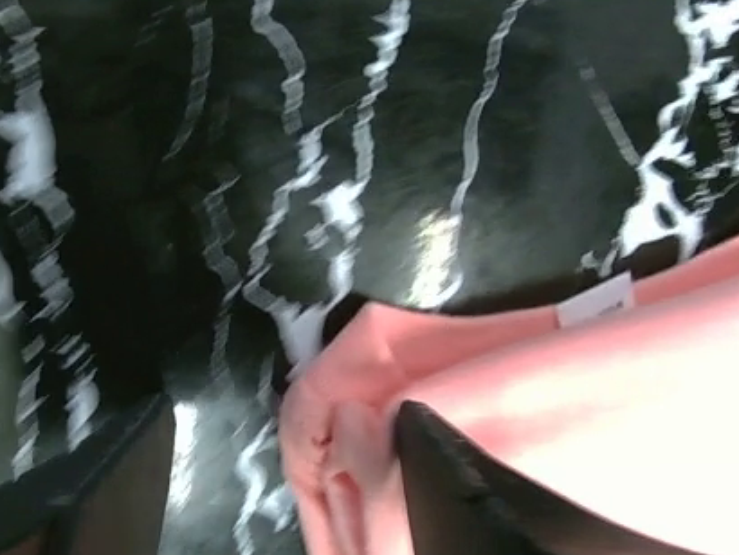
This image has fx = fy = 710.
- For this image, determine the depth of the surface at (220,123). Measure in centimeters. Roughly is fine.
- 14 cm
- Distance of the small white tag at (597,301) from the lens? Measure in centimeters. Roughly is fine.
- 20 cm
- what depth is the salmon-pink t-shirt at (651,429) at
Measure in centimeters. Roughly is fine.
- 17 cm
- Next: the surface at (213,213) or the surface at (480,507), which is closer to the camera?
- the surface at (480,507)
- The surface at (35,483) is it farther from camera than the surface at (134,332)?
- no
